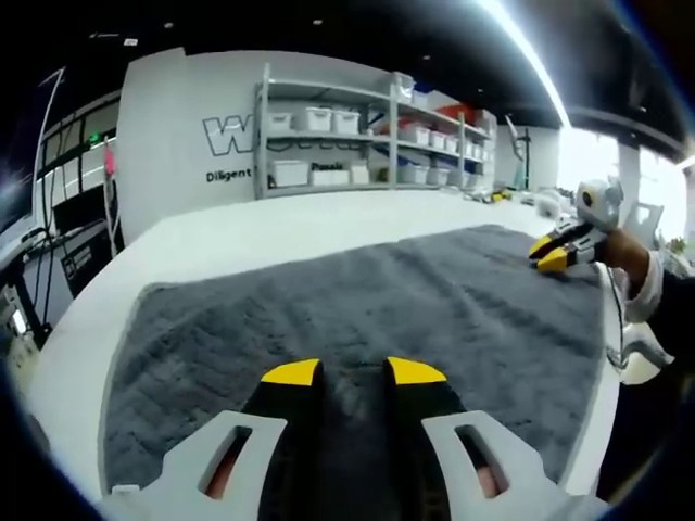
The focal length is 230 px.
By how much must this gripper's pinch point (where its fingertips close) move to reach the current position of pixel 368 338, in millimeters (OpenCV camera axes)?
(15, 7, 39)

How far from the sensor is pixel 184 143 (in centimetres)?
179.7

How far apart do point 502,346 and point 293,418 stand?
158 mm

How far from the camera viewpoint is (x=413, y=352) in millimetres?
148

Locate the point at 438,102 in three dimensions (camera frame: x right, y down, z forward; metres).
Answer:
(1.617, -2.955, 3.354)

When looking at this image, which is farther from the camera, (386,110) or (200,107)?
(386,110)

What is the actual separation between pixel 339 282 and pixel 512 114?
19.895ft

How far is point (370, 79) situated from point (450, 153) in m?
1.66

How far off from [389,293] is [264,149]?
2.11 meters

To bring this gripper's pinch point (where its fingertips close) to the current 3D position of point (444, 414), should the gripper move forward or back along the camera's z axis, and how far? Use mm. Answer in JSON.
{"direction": "back", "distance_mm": 62}

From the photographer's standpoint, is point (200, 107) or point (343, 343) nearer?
point (343, 343)

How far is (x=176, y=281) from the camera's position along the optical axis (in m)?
0.24

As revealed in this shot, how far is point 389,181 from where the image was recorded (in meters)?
2.65

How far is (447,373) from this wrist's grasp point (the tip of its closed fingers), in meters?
0.07

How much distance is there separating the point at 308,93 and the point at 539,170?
213.33 inches

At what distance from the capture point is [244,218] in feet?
1.98

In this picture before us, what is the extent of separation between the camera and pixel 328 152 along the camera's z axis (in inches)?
107.14

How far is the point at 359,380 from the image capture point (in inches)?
4.95

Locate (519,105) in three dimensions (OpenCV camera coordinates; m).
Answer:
(3.552, -3.267, 3.035)

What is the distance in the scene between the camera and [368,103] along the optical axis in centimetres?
247.6

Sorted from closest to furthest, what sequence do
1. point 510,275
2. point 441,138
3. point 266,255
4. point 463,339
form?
point 463,339, point 510,275, point 266,255, point 441,138

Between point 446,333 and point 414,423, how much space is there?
0.12 metres

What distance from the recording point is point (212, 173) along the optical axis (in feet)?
6.90

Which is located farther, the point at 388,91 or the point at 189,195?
the point at 388,91

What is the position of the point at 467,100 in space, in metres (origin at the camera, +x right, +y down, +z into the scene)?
(2.386, -3.297, 3.453)

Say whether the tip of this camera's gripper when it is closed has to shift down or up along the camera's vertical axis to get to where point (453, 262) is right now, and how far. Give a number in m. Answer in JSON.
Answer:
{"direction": "up", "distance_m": 0.048}

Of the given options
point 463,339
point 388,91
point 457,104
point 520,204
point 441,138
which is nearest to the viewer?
point 463,339
